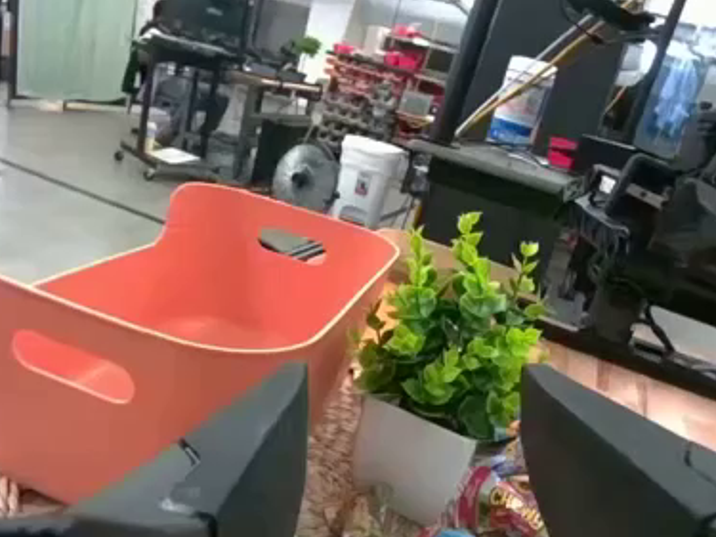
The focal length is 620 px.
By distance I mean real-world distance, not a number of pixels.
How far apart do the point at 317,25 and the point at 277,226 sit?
3.830m

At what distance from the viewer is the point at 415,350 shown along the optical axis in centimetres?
31.4

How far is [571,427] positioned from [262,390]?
1.73 inches

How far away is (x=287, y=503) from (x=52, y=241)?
2.381 meters

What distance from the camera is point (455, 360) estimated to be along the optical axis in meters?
0.307

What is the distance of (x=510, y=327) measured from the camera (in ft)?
1.006

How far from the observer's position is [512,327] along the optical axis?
30.4 centimetres

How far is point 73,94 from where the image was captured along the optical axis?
3.679 metres

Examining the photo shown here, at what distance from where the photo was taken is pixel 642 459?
6.9cm

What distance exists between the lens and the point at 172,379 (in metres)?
0.260

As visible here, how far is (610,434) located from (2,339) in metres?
0.265

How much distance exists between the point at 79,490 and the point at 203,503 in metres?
0.269

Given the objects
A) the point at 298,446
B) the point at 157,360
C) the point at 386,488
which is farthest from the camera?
the point at 386,488

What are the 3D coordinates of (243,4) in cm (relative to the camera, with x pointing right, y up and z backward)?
(-65.4, 150.0, -353.9)

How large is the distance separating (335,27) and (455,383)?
4.003 meters

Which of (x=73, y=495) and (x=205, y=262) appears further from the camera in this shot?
(x=205, y=262)

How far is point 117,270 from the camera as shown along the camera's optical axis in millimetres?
413

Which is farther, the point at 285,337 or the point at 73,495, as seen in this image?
the point at 285,337

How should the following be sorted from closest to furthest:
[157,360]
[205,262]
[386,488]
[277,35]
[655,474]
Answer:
1. [655,474]
2. [157,360]
3. [386,488]
4. [205,262]
5. [277,35]

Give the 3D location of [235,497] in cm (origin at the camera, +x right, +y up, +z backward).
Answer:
(-1.2, -2.3, -6.2)

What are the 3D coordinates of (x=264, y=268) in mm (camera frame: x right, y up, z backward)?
(-77, 0, -507)

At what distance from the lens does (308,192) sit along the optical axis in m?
3.412
